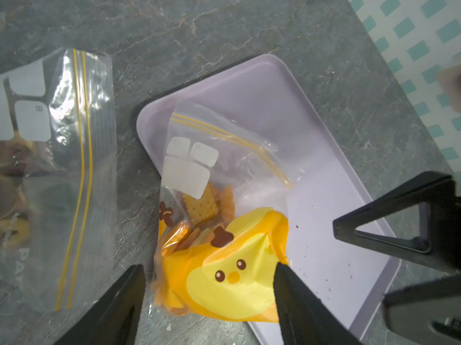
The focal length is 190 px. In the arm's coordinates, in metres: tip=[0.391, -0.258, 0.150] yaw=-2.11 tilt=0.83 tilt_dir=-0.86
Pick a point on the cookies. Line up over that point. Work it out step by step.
Cookies: pixel (199, 206)
Spot straight below the gripper: (182, 260)
Offset right in the picture ≈ 0.019 m
Offset up in the picture ≈ 0.042 m
Picture right, in the arm's axes = (cos(yaw), sin(yaw)) = (cos(-2.11), sin(-2.11)) = (-0.513, -0.858)
Picture up, in the arm's axes = (-sin(yaw), cos(yaw)) = (0.858, -0.513)
Move = offset right × picture right + offset up × picture up = 0.019 × (-0.513, -0.858) + 0.042 × (0.858, -0.513) = (0.026, -0.038) m
New position = tip + move = (0.391, -0.258) + (0.026, -0.038) = (0.417, -0.296) m
Distance to move = √(0.026² + (-0.038)²) = 0.046 m
Lined up before the move (within 0.02 m)? 0.046 ≥ 0.02, so no
